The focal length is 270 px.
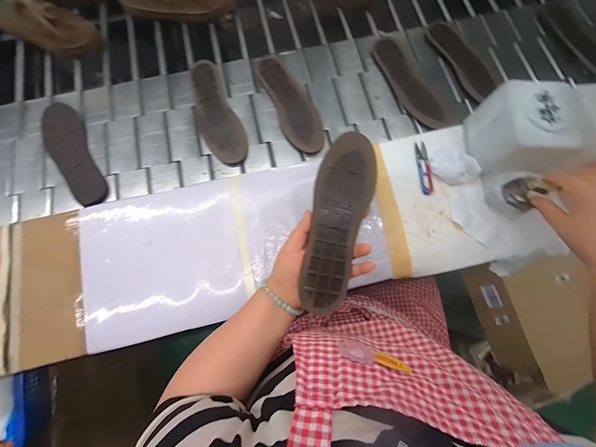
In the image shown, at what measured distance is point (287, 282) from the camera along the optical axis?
0.35 metres

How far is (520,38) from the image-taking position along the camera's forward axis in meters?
0.63

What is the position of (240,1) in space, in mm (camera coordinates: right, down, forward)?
(-177, -688, 822)

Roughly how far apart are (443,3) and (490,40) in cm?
15.0

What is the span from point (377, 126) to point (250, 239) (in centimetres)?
36.3

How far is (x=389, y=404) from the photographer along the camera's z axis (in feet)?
0.73

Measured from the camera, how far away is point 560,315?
547 mm

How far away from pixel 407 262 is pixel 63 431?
0.87 meters

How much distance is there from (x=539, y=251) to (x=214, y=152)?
63.5 centimetres

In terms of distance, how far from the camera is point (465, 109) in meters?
0.58

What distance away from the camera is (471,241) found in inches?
18.25

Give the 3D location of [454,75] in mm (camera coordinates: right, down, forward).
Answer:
(353, -334, 600)

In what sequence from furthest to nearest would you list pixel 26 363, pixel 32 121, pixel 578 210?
pixel 32 121, pixel 26 363, pixel 578 210

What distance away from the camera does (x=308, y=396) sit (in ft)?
0.74

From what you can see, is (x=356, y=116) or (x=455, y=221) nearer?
(x=455, y=221)

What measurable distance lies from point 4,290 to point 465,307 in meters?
1.05

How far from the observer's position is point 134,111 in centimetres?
58.0

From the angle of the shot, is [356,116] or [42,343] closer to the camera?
[42,343]

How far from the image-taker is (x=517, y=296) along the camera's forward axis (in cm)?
59.8

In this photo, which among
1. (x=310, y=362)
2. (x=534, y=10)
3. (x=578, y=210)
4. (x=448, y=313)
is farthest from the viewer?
(x=448, y=313)

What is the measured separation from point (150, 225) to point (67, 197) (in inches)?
7.95

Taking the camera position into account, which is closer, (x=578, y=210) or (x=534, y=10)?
(x=578, y=210)

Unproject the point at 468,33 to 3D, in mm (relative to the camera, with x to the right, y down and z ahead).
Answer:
(400, -444, 622)
